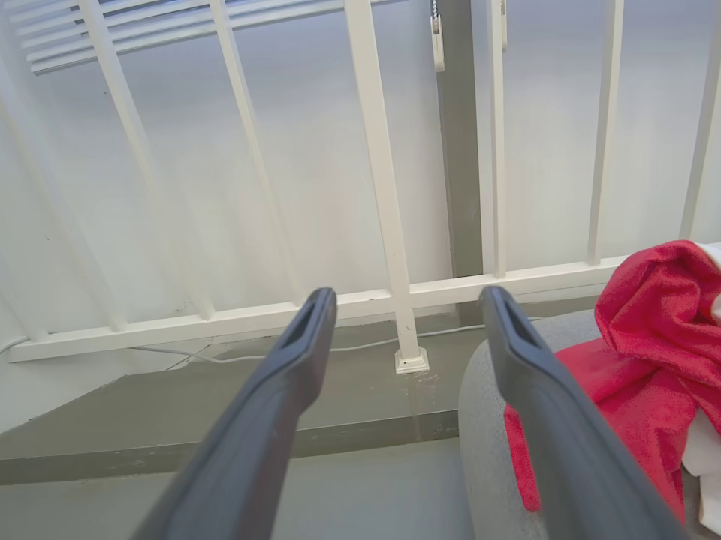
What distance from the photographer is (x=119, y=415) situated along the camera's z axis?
863 mm

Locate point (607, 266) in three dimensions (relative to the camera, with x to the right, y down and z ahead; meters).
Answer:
(0.488, -0.006, 0.686)

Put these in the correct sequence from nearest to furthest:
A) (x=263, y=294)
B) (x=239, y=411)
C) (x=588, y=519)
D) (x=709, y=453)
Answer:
(x=588, y=519)
(x=239, y=411)
(x=709, y=453)
(x=263, y=294)

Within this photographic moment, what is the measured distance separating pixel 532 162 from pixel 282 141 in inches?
23.52

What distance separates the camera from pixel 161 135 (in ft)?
2.88

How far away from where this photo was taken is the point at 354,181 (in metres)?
0.90

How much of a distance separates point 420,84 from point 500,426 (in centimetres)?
74.3

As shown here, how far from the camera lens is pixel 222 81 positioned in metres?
0.81

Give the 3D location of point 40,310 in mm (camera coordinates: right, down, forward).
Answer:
(-706, 89, 855)

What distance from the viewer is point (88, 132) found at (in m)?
0.85

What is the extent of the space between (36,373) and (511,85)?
127.0 cm

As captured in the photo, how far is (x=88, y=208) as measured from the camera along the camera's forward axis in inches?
36.75

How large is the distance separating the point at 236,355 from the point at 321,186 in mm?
490

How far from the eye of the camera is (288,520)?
2.043ft

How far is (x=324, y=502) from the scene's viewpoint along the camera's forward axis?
64.7 cm

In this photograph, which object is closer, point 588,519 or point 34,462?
point 588,519

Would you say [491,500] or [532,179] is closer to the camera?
[491,500]

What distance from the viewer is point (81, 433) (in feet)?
2.72

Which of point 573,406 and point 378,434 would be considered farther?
point 378,434

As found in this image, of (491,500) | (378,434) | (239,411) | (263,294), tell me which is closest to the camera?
(239,411)

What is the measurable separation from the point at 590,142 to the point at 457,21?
0.42 m

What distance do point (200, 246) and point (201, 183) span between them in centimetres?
16.5

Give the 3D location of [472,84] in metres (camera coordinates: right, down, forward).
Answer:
(0.234, -0.390, 0.748)
